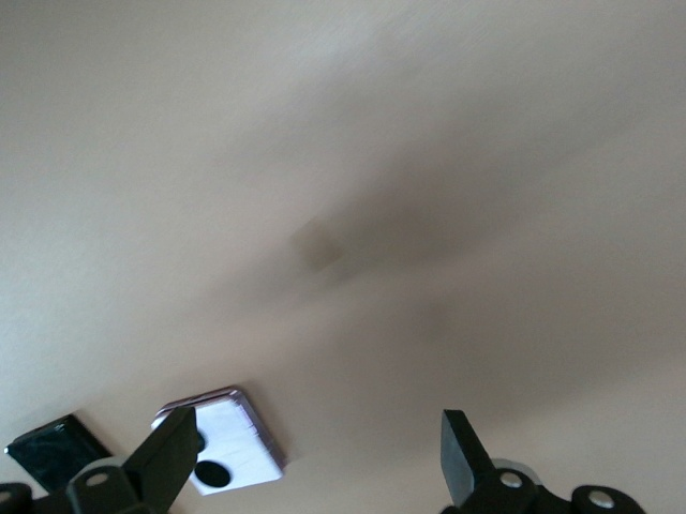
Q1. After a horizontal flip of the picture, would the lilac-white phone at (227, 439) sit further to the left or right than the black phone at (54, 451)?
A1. Left

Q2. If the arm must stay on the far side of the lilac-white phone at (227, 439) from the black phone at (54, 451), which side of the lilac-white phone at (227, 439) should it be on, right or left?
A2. Right

